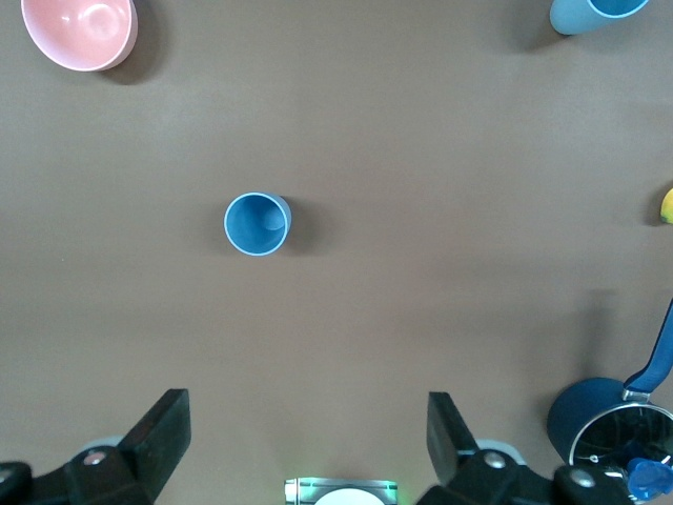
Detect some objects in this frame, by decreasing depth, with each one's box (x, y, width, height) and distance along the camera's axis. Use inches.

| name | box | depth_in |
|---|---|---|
| blue cup | [224, 193, 67, 63] | 23.3 |
| pink bowl | [21, 0, 117, 72] | 21.3 |

